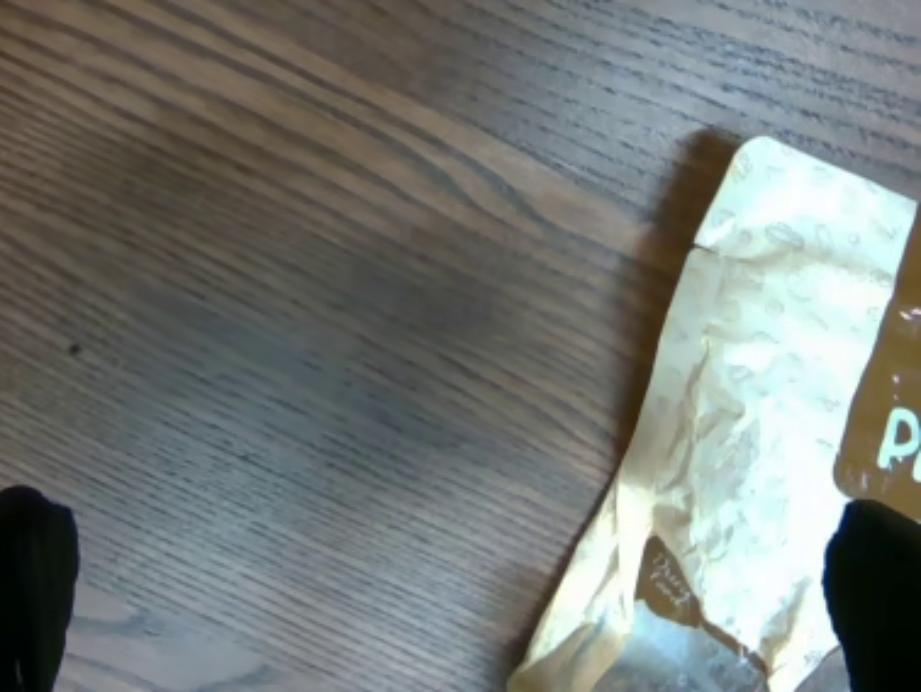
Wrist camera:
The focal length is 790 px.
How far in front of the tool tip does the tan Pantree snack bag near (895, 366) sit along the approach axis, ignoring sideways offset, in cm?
about 7.3 centimetres

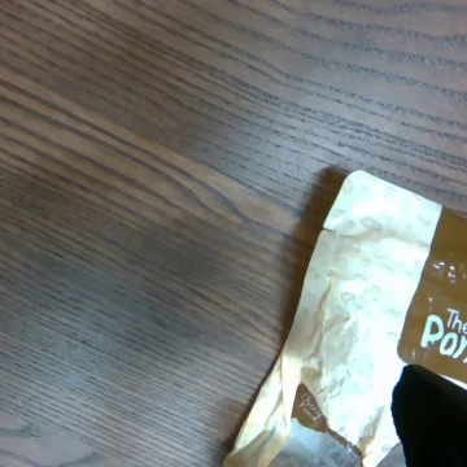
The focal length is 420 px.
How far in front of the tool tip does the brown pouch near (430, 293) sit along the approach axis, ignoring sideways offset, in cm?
about 7.4 centimetres

